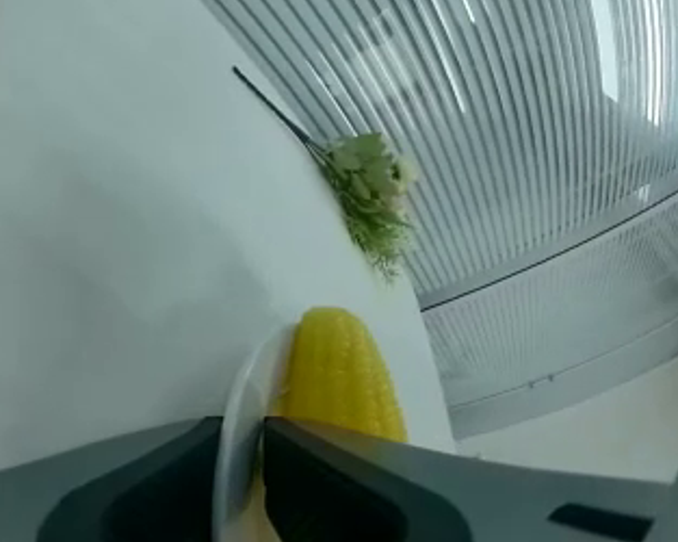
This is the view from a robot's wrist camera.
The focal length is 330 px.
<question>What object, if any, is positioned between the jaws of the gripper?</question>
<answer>The rim of a white dish</answer>
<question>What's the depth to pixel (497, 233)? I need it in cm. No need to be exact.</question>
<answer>About 72 centimeters</answer>
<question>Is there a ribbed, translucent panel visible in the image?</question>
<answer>Yes, there is.</answer>
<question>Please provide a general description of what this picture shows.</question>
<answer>A dark-jawed gripper is positioned at the edge of a white dish with a yellow corn cob beside it, while a sprig of greenery with pale flowers lies on a white surface near ribbed translucent panels.</answer>
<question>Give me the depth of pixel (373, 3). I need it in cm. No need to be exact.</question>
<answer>About 36 centimeters</answer>
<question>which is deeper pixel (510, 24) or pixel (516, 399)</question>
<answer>Pixel (516, 399)</answer>
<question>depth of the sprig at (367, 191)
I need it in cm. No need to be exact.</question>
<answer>About 40 centimeters</answer>
